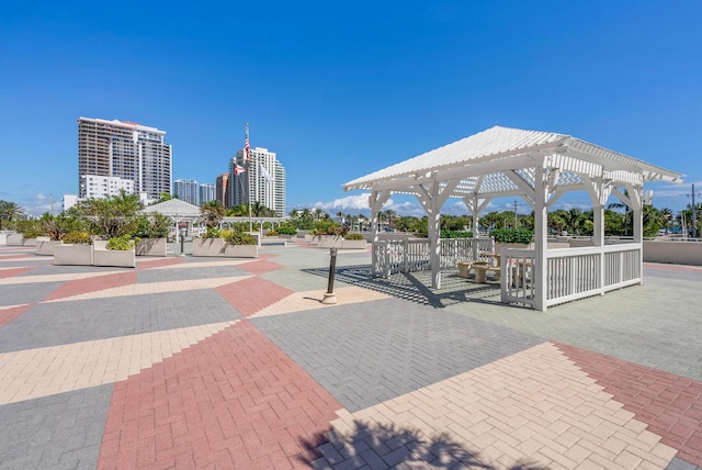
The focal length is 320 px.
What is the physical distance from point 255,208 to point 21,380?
63599 millimetres

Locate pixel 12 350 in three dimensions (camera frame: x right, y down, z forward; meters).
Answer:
(-4.48, 1.53, 4.25)

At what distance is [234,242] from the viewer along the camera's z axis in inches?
672

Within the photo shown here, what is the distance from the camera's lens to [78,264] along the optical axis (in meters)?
13.2

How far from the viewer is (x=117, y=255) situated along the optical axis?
1270cm

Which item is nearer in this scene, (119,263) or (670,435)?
(670,435)

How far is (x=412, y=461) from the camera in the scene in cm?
218

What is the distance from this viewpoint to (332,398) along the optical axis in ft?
9.96

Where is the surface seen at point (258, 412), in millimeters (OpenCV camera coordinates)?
(-806, 1541, 2793)

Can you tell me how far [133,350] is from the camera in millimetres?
4273

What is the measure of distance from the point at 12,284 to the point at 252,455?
36.2 feet

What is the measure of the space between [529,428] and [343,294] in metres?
5.45

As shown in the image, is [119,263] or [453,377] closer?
[453,377]

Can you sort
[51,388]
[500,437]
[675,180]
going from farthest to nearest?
[675,180] > [51,388] > [500,437]

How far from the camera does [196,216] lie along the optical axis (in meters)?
25.1

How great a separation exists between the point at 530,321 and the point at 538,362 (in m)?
1.94

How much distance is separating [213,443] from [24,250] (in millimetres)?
27767

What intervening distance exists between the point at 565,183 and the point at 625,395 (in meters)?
8.50

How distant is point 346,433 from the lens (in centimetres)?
249

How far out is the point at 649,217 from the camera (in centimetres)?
2888

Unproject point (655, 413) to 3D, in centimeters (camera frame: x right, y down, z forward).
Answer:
(261, 153, 275)

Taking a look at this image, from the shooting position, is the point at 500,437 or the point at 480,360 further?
the point at 480,360

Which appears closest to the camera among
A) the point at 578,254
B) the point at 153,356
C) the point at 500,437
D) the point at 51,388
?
the point at 500,437
